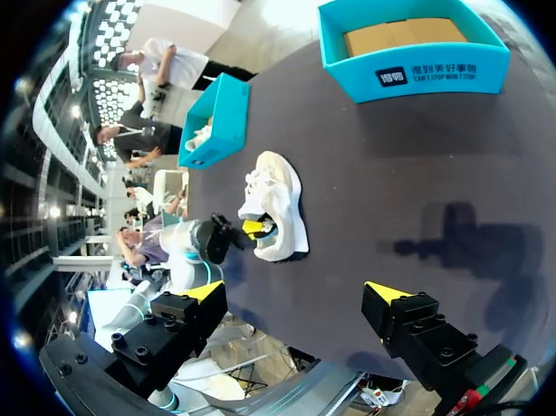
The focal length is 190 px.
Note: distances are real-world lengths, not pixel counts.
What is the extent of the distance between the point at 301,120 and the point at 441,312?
0.564 m

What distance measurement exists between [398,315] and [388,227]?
29.9cm

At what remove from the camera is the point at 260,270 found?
563 millimetres

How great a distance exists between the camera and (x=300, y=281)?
1.497 feet

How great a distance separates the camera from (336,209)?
39.9cm

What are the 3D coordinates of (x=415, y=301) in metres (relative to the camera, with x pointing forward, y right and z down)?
(0.063, 0.062, 0.043)

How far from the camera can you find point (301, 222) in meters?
0.453

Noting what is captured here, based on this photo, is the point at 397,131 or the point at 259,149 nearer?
the point at 397,131

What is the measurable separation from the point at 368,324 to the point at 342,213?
254 mm

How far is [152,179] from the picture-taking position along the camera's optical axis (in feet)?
22.668

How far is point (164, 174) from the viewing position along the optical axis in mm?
2092

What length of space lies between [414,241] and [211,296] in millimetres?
341

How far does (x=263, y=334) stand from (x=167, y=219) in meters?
1.489

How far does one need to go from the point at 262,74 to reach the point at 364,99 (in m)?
0.484

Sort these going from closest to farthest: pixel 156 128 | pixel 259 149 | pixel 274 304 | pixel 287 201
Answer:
pixel 287 201 → pixel 274 304 → pixel 259 149 → pixel 156 128

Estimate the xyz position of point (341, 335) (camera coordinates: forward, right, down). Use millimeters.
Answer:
(360, 146, 306)

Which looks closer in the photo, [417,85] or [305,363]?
[417,85]

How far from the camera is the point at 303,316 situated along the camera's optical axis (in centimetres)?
44.2

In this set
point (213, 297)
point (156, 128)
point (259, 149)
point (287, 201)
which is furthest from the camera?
point (156, 128)

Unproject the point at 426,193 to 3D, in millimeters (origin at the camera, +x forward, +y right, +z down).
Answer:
(266, 266, -30)

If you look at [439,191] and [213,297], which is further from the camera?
[439,191]

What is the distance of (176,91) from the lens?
5.161 metres

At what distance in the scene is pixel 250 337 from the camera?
1862mm
